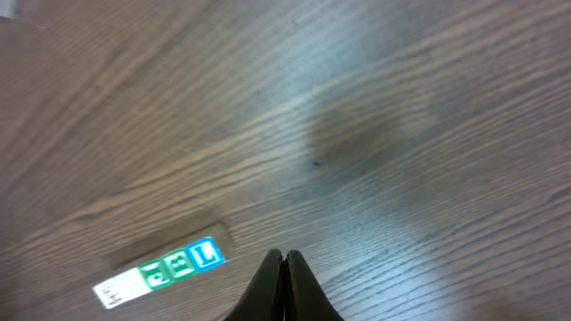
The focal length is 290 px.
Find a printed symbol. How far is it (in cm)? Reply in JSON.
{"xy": [202, 251], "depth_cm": 26.8}
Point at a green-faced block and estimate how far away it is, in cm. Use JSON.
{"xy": [177, 262], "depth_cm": 27.6}
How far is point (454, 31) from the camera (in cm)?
22.3
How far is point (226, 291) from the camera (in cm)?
30.9
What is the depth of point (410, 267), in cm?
26.8
